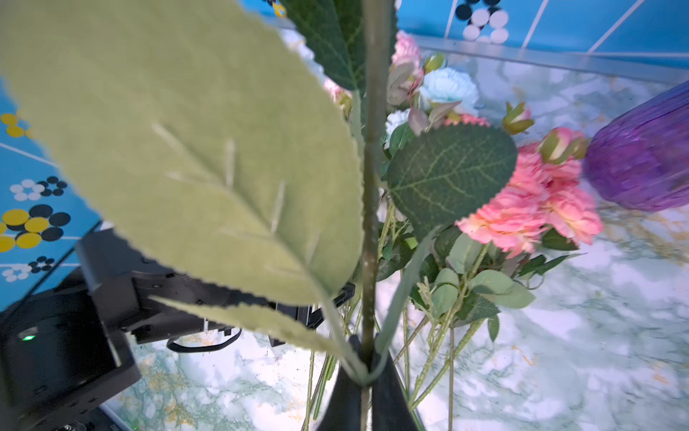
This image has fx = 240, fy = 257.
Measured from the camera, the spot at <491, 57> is 37 cm away.
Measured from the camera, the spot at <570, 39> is 34 cm away.
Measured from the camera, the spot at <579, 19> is 32 cm away.
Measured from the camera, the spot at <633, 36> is 31 cm away.
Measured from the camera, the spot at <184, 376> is 37 cm away.
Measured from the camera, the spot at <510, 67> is 36 cm away.
